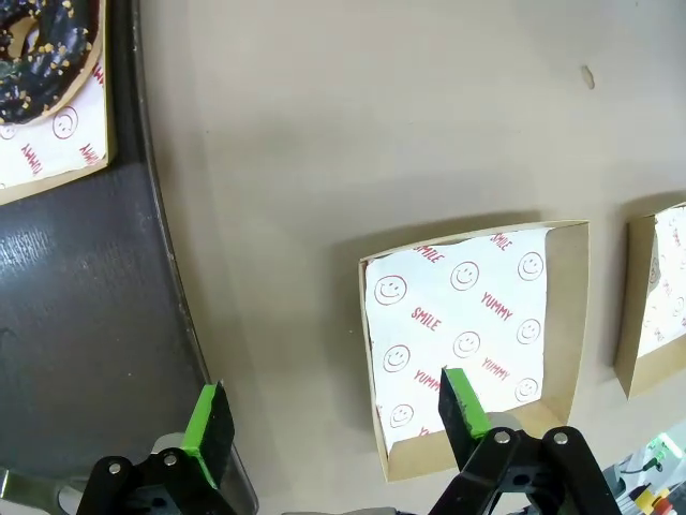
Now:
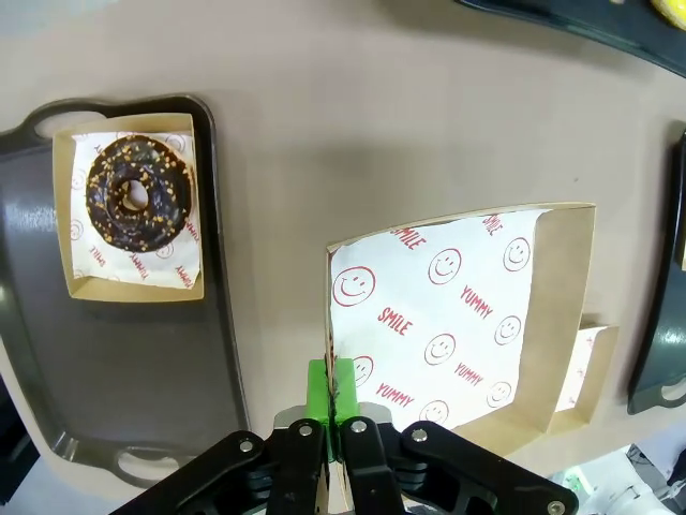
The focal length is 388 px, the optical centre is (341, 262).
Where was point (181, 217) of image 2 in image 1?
[81, 41]
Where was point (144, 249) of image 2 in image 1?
[26, 107]
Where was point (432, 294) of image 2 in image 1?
moved
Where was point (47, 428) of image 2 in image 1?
out of view
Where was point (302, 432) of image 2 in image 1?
on the gripper
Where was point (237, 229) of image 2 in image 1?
[174, 70]
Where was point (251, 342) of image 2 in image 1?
[211, 268]
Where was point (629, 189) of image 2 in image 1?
out of view
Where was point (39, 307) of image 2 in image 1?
out of view
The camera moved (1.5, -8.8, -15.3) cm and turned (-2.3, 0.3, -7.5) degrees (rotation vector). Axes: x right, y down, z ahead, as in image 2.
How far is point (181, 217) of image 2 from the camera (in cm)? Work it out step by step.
Same point in image 1: (81, 41)
Lens distortion: too large to triangulate
Depth by eye ~ 27.7 cm
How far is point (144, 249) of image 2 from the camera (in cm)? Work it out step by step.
Same point in image 1: (26, 107)
Lens distortion: too large to triangulate
Depth by eye ~ 27.9 cm
